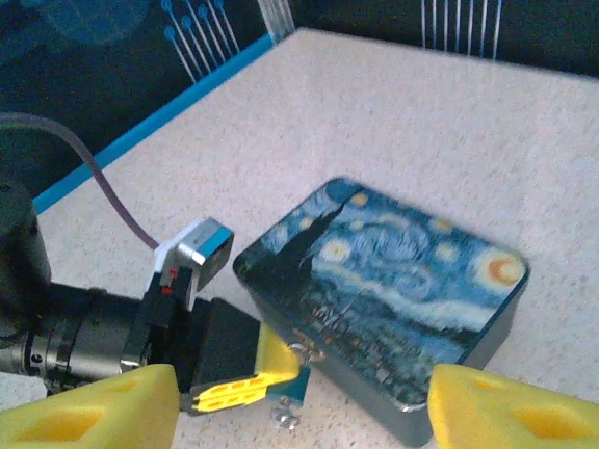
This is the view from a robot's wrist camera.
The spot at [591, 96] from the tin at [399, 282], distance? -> 35.5cm.
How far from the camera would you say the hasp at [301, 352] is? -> 27.2cm.
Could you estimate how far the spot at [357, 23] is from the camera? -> 69.1cm.
